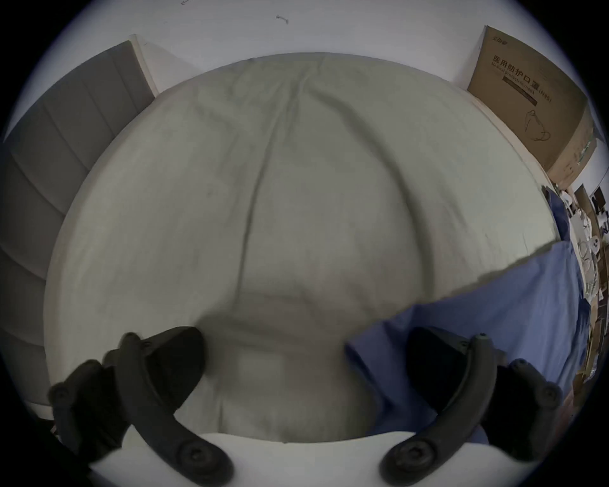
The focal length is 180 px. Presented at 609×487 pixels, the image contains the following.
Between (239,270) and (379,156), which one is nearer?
(239,270)

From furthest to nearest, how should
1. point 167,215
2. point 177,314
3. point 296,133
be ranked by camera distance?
point 296,133 > point 167,215 > point 177,314

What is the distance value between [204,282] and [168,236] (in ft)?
0.137

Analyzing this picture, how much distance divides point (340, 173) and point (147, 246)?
0.125 metres

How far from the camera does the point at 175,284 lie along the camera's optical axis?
75mm

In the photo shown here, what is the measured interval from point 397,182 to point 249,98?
0.183 meters

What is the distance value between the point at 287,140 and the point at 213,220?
0.073 m

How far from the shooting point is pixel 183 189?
0.328ft

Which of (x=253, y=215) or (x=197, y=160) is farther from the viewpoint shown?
(x=197, y=160)

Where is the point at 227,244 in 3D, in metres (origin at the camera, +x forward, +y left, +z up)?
(0.082, 0.037, 0.000)

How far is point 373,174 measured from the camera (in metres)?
0.095

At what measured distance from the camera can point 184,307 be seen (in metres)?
0.071

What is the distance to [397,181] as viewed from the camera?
0.093 meters

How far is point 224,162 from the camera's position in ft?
0.349

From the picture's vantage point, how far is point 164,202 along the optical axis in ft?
0.320

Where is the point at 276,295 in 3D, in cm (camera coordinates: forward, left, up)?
(7.2, 1.2, -2.1)

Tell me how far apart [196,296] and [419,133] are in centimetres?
19.7

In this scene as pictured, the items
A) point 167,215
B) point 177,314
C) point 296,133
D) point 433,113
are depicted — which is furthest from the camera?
point 433,113

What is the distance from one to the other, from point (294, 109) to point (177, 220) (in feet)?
0.429

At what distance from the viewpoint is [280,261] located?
0.254 ft

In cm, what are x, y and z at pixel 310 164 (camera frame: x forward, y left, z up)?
(10.0, -0.3, 4.7)

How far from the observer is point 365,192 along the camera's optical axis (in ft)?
0.294

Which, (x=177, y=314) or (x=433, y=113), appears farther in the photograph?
(x=433, y=113)
